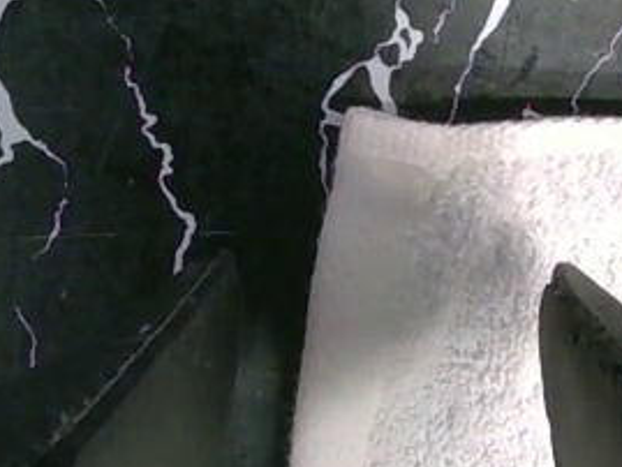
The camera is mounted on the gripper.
**Question:** Can you tell me which is farther away, the spot at pixel (x=380, y=151) or the spot at pixel (x=102, y=401)? Reply in plain English.
**Answer:** From the camera's viewpoint, the farther of the spot at pixel (x=380, y=151) and the spot at pixel (x=102, y=401) is the spot at pixel (x=380, y=151).

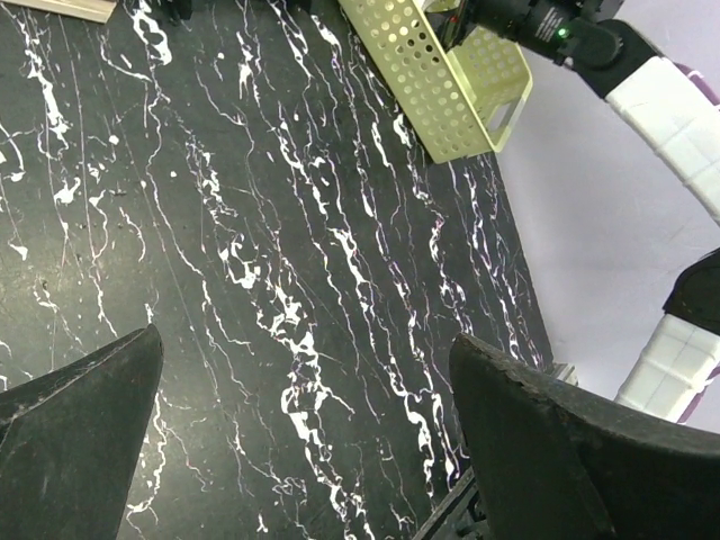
**Question:** Can you tell me which is farther away, the spot at pixel (x=116, y=411) or the spot at pixel (x=434, y=239)? Reply in plain English.
**Answer:** From the camera's viewpoint, the farther of the spot at pixel (x=116, y=411) and the spot at pixel (x=434, y=239) is the spot at pixel (x=434, y=239).

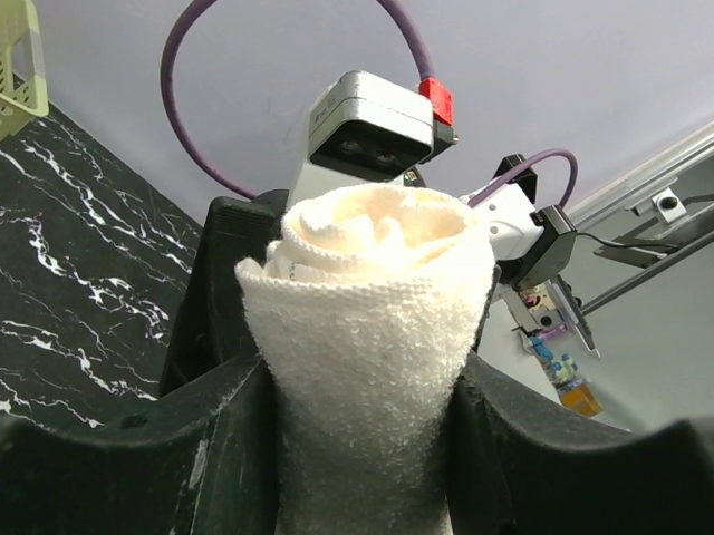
**Question:** Can you tell me which is farther away, the spot at pixel (x=83, y=378) or the spot at pixel (x=635, y=391)? Reply in plain English.
**Answer:** From the camera's viewpoint, the farther of the spot at pixel (x=83, y=378) and the spot at pixel (x=635, y=391) is the spot at pixel (x=635, y=391).

